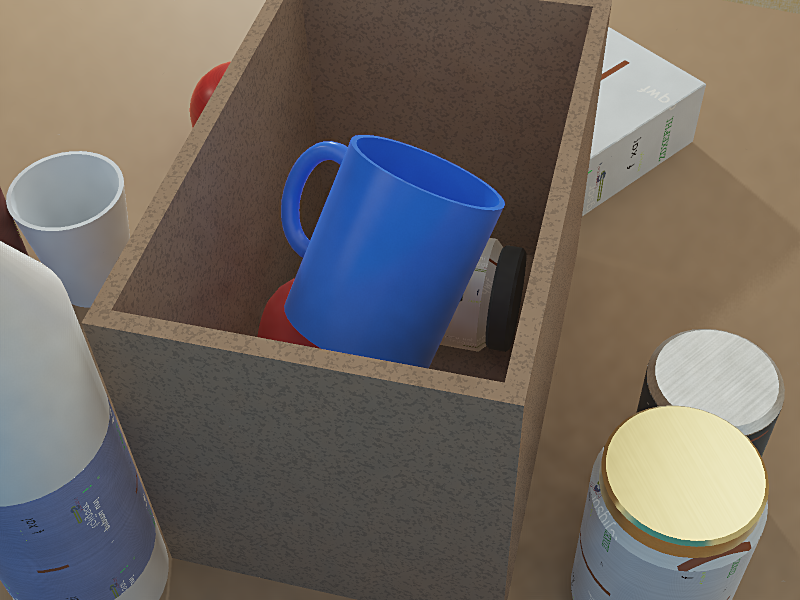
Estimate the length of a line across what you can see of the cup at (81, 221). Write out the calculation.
Real size ≈ 7.2 cm
Edges: (35, 251), (124, 194)
Apparent size = sqrt((124 - 35)^2 + (251 - 194)^2) = 106 px
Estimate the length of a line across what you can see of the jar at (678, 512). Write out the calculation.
Real size ≈ 8.6 cm
Edges: (587, 494), (763, 529)
Apparent size = sqrt((763 - 587)^2 + (529 - 494)^2) = 179 px
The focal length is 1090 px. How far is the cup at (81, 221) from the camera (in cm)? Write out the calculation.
Depth = focal length * real size / apparent size = 1090 * 7.2 / 106 = 74.0 cm
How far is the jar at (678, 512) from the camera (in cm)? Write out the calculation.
Depth = focal length * real size / apparent size = 1090 * 8.6 / 179 = 52.4 cm
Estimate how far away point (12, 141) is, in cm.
91.0
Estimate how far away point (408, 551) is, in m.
0.573
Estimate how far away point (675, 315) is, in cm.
76.7
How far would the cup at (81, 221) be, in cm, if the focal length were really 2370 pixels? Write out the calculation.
Depth = focal length * real size / apparent size = 2370 * 7.2 / 106 = 161.0 cm
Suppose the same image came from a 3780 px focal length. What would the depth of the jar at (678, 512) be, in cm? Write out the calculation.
Depth = focal length * real size / apparent size = 3780 * 8.6 / 179 = 181.6 cm
